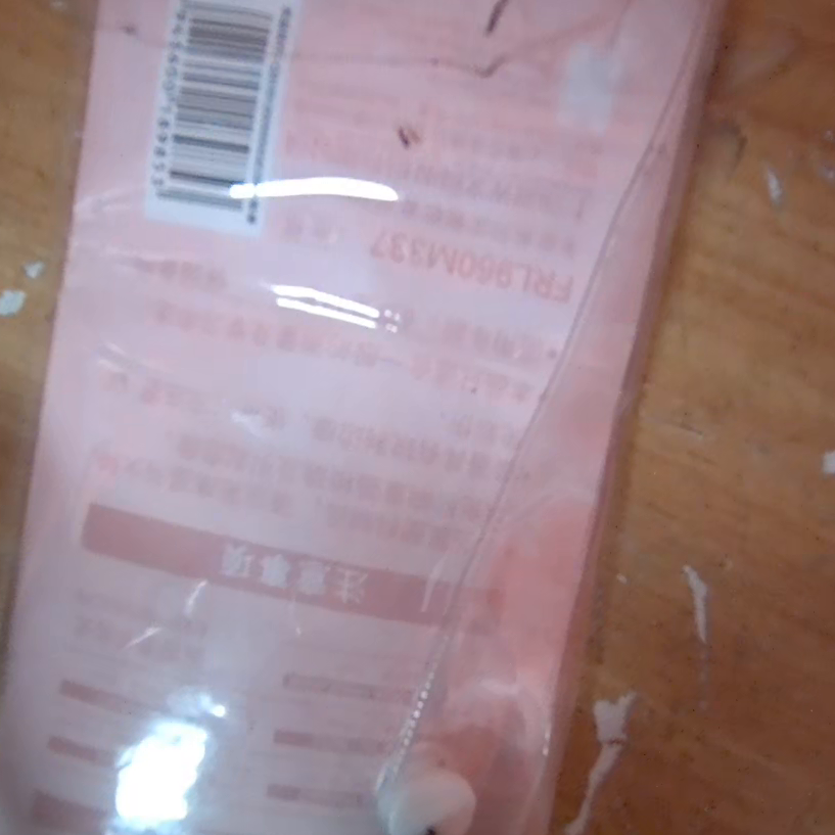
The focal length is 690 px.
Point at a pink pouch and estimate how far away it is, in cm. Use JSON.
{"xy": [377, 191], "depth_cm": 9.6}
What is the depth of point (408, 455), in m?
0.098
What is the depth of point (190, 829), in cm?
10.4
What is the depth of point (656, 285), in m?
0.095
